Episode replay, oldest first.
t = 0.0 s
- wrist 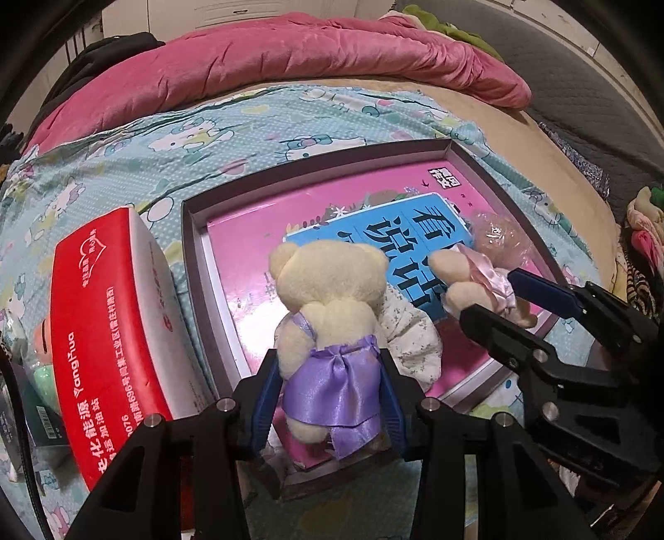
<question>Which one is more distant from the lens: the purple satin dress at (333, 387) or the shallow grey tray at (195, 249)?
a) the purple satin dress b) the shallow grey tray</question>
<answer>b)</answer>
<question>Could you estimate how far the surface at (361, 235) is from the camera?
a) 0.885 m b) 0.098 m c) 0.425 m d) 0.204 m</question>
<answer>d)</answer>
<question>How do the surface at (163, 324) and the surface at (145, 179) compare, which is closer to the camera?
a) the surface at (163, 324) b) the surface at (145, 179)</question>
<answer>a)</answer>
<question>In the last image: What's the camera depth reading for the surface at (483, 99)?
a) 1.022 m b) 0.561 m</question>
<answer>b)</answer>
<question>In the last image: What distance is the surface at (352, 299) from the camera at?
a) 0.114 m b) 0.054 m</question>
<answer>a)</answer>
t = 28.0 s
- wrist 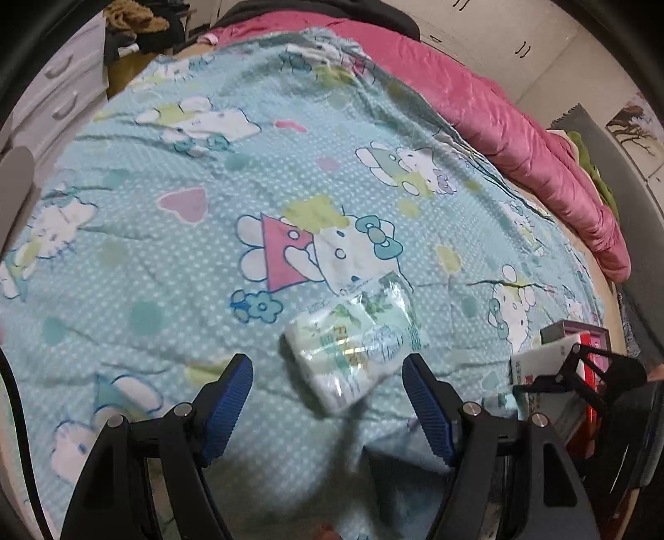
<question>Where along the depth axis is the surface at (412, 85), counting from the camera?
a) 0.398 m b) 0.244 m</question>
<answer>b)</answer>
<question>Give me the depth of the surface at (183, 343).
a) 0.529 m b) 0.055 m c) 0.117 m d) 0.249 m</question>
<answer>c)</answer>
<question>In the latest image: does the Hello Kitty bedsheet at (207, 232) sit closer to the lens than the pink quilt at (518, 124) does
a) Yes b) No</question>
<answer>a)</answer>
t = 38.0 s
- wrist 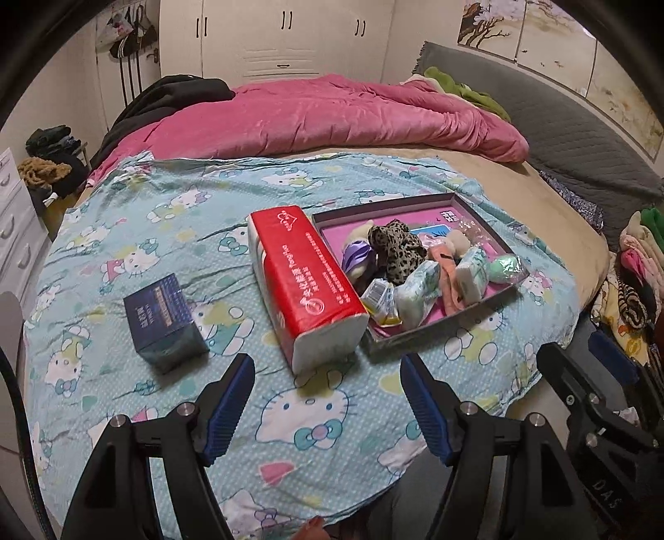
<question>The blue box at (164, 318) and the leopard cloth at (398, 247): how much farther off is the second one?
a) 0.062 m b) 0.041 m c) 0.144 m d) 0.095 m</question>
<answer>a)</answer>
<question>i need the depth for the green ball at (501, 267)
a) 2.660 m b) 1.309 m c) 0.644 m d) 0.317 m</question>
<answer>d)</answer>
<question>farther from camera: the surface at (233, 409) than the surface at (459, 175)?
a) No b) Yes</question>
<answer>a)</answer>
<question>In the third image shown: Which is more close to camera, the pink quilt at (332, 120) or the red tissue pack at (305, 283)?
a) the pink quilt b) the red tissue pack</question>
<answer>b)</answer>
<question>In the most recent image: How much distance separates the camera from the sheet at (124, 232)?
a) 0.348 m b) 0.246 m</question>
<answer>a)</answer>
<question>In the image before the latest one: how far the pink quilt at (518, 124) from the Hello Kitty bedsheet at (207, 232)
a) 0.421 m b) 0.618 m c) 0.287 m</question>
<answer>b)</answer>
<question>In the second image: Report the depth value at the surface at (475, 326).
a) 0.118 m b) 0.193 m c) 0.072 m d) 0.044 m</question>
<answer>b)</answer>
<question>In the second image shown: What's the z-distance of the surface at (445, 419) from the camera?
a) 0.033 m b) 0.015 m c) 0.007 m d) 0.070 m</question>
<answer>d)</answer>
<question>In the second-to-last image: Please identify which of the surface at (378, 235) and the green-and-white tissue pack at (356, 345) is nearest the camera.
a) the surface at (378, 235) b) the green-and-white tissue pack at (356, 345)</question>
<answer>b)</answer>
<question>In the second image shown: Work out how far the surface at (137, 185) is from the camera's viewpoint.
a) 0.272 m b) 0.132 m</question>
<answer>b)</answer>
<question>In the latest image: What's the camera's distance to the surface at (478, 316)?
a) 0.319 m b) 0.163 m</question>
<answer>a)</answer>
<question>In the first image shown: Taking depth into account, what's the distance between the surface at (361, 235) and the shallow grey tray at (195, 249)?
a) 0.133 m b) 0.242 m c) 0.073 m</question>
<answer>a)</answer>
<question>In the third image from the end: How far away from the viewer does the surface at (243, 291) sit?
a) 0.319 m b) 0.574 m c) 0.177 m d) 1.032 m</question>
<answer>c)</answer>
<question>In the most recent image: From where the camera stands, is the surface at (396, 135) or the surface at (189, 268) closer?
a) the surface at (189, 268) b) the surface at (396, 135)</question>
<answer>a)</answer>
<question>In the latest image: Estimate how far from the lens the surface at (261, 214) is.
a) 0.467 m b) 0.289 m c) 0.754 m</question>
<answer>b)</answer>
